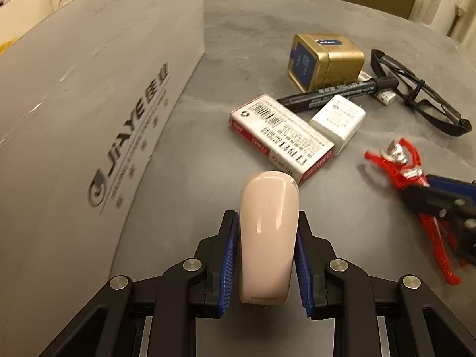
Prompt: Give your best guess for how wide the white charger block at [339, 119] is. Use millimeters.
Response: 31 millimeters

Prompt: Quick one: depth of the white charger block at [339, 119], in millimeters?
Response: 176 millimeters

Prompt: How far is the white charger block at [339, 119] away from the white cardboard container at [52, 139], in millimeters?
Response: 175 millimeters

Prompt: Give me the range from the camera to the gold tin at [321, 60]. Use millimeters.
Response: 186 millimeters

